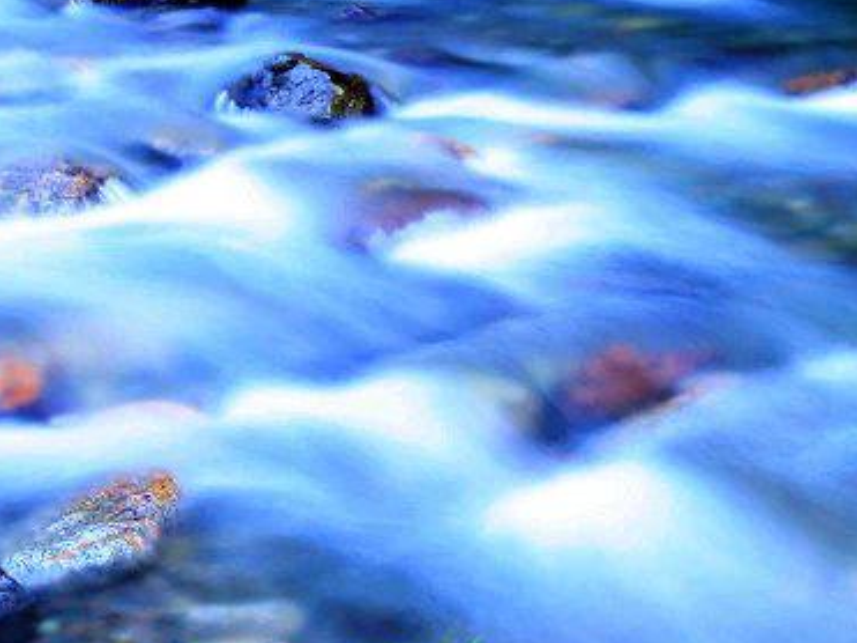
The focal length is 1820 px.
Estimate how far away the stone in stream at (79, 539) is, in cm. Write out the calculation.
Opposite edges: (0, 565), (181, 493)
Physical span ≈ 41.9 cm
Span in pixels = √((181 - 0)² + (565 - 493)²) = 195 px
Depth = focal length × physical span / span in pixels = 1820 × 41.9 / 195 = 391.1 cm
